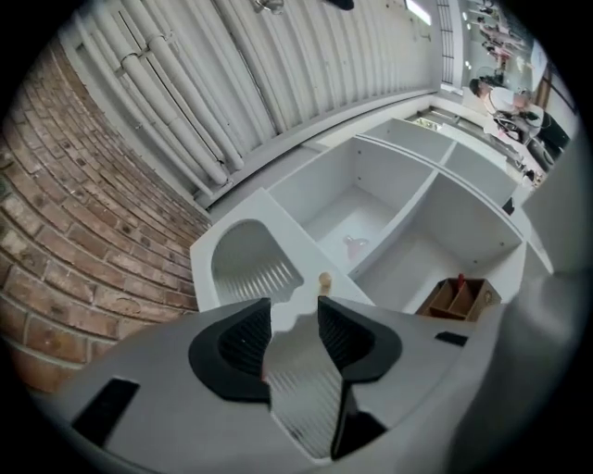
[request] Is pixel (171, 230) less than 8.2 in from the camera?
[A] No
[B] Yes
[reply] A
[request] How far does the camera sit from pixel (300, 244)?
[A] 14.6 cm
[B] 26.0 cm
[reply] B
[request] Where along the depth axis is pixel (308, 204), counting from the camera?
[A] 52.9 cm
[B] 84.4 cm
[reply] A
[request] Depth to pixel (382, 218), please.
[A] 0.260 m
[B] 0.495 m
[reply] B
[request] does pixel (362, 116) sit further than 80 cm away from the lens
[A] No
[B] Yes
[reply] B
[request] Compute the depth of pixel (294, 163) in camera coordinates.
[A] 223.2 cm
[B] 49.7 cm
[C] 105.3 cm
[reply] C
